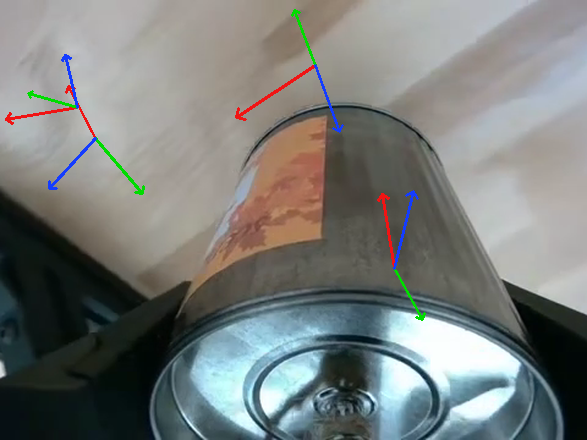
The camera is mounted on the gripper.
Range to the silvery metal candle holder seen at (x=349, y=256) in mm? 67 millimetres
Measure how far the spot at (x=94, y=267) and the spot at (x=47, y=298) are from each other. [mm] 32 millimetres
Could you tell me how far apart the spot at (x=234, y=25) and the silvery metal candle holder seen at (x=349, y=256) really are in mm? 118 millimetres
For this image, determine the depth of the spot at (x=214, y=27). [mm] 149 millimetres
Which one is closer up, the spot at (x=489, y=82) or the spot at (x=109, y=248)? the spot at (x=489, y=82)
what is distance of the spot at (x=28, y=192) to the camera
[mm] 180 millimetres
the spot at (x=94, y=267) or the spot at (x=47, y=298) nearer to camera the spot at (x=47, y=298)
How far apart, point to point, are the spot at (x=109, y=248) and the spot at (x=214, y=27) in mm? 123 millimetres
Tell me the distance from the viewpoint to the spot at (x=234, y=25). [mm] 148 millimetres
